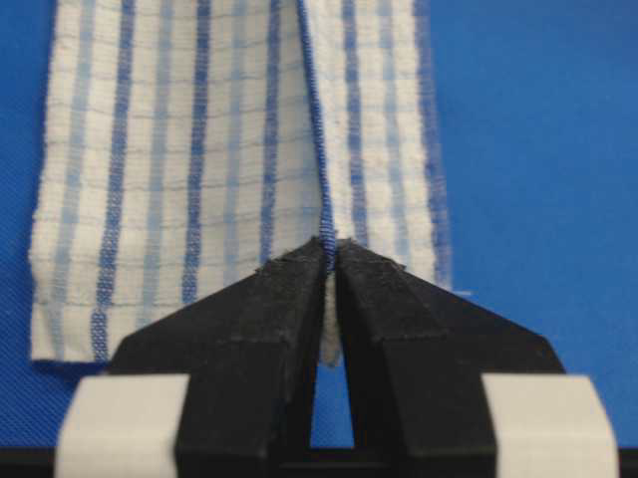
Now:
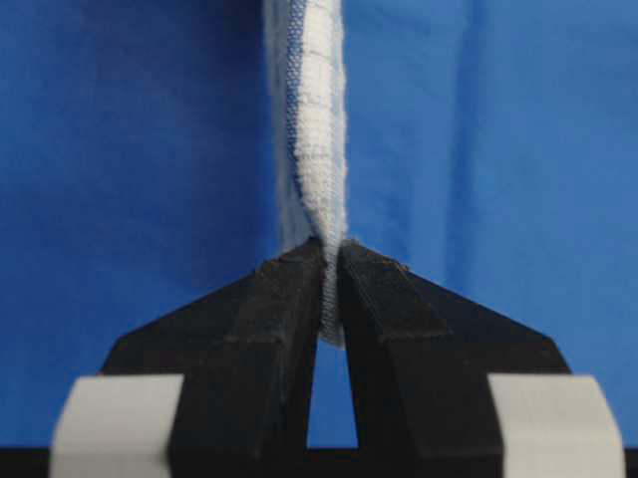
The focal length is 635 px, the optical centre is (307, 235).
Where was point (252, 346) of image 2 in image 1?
on the gripper
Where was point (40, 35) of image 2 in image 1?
out of view
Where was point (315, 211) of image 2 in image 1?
moved
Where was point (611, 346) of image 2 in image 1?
[595, 309]
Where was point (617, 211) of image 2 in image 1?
[573, 132]
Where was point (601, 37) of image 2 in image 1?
out of view
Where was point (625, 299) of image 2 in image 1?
[603, 245]
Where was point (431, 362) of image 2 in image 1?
on the gripper
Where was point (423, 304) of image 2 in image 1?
on the gripper
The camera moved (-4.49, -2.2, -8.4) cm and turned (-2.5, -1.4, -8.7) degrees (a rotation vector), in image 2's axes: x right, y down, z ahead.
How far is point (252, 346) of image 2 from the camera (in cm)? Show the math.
Same point in image 1: it moves with the camera, so can't triangulate
Estimated depth ≈ 8.3 cm
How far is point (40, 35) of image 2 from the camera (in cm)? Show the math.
Same point in image 1: out of view, so can't triangulate
Estimated depth ≈ 30.3 cm
